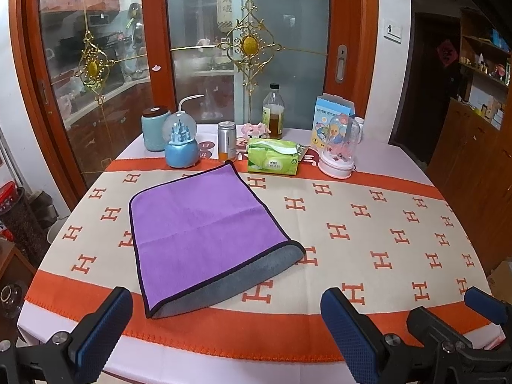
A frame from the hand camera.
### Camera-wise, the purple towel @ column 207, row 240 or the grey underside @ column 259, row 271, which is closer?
The grey underside.

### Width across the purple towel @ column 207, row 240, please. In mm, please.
291 mm.

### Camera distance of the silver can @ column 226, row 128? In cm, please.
58.8 cm.

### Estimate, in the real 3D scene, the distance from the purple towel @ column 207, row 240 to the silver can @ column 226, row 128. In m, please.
0.325 m.

